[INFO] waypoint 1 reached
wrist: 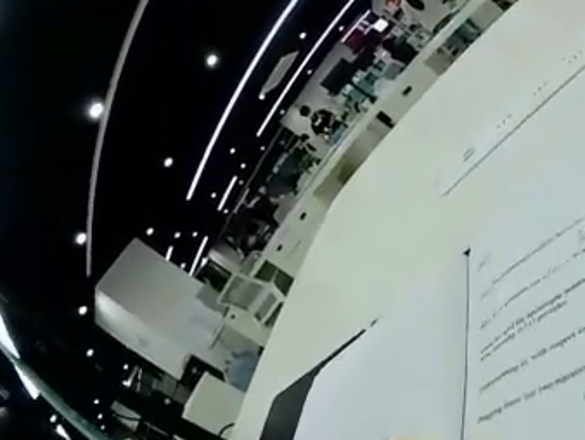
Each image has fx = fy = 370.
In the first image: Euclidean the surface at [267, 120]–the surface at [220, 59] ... 1.5m
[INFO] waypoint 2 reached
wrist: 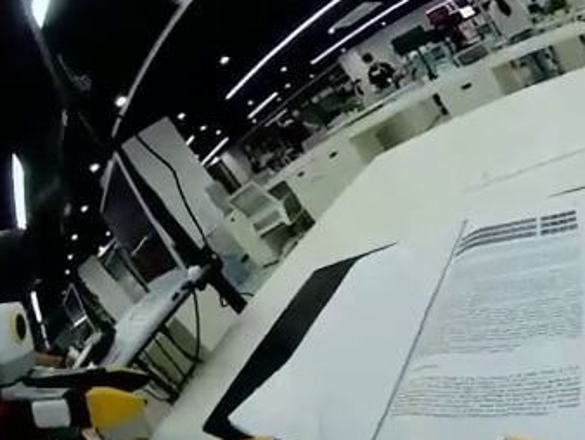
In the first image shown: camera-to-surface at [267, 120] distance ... 5.8m
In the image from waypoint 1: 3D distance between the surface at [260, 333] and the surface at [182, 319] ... 1.3m
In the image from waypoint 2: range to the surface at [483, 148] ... 0.6m
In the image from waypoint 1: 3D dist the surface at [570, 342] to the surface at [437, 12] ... 4.4m
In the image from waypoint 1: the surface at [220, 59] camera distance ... 4.4m
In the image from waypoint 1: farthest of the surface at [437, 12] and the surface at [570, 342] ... the surface at [437, 12]
